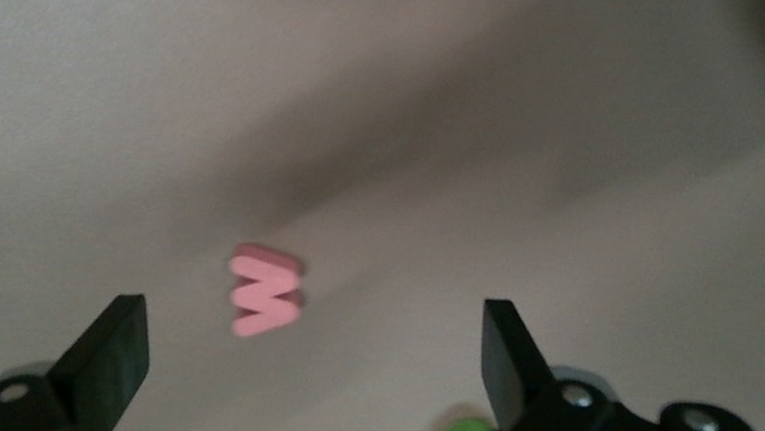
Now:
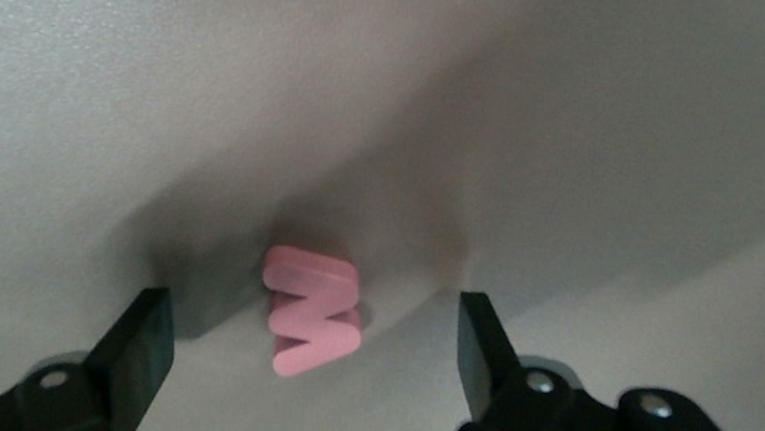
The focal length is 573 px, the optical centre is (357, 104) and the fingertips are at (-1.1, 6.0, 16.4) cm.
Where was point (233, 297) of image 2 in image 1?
[206, 277]
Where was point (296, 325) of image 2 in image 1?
[252, 301]
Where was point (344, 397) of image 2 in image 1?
[285, 355]
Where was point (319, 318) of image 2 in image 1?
[271, 296]
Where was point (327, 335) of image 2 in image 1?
[276, 309]
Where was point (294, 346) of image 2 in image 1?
[249, 315]
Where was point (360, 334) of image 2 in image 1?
[298, 309]
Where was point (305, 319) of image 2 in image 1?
[260, 296]
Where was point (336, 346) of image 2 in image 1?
[282, 316]
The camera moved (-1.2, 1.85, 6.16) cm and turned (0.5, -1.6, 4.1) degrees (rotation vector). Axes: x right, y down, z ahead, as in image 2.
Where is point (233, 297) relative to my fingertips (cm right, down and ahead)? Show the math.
In image 1: (206, 277)
Lens distortion: small
Corrected for the turn = (206, 277) rotated by (-0.5, 1.6, -4.1) degrees = (235, 291)
Disparity in y = 291 − 297 = -6 px, too small to triangulate
Depth by eye ≈ 15.3 cm
Right of the camera = (x − centre x) × depth / focal length = (233 − 357) × 15.3 / 573 = -3.3 cm
Down from the camera = (y − centre y) × depth / focal length = (297 − 104) × 15.3 / 573 = 5.2 cm
Offset = (right, down, depth) − fingertips = (-3.3, 5.2, 15.3) − (-1.1, 6.0, 16.4) = (-2.2, -0.8, -1.1) cm
Between the fingers? maybe
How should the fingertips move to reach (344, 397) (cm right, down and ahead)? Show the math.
In image 1: (285, 355)
Lens distortion: small
Corrected for the turn = (285, 355) rotated by (-0.5, 1.6, -4.1) degrees = (319, 364)
Disparity in y = 364 − 397 = -33 px
Pixels from centre = 364 − 104 = 260 px
Depth = (focal length × move down − pixels from centre × move ahead) / disparity = (573 × 1.85 − 260 × 6.16) / (-33) = (1060.05 − 1601.6) / (-33) = -541.55 / (-33) = 16.4 cm
Right of the camera = (x − centre x) × depth / focal length = (344 − 357) × 16.4 / 573 = -0.4 cm
Down from the camera = (y − centre y) × depth / focal length = (397 − 104) × 16.4 / 573 = 8.4 cm
Offset = (right, down, depth) − fingertips = (-0.4, 8.4, 16.4) − (-1.1, 6.0, 16.4) = (0.7, 2.4, 0.0) cm
Between the fingers? no
